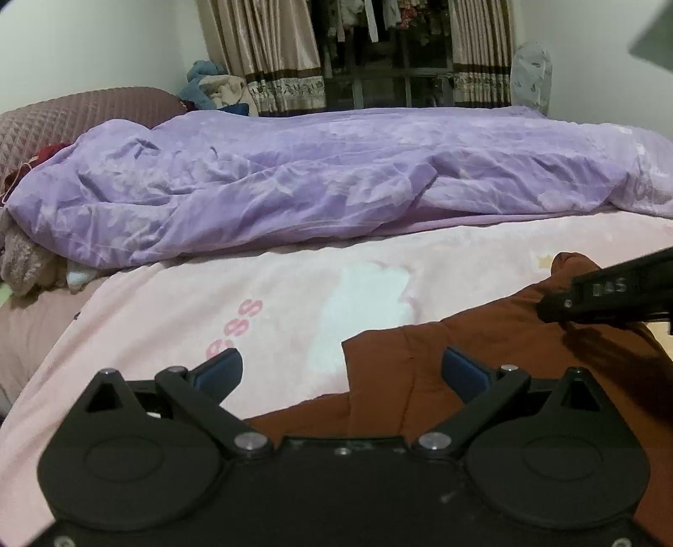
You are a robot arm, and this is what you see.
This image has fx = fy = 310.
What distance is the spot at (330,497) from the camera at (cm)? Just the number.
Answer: 4.4
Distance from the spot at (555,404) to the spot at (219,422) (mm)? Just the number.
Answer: 86
